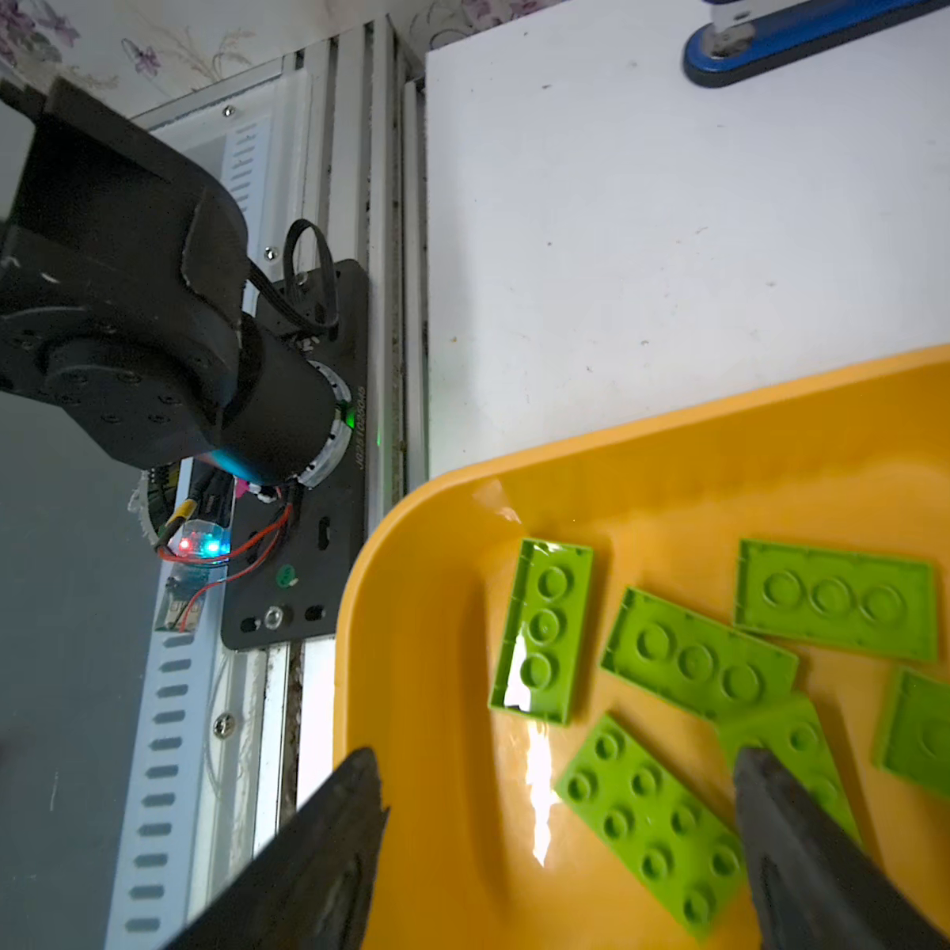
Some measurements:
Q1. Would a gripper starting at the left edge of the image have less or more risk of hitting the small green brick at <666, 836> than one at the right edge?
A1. less

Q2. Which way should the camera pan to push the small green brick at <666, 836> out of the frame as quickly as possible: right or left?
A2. left

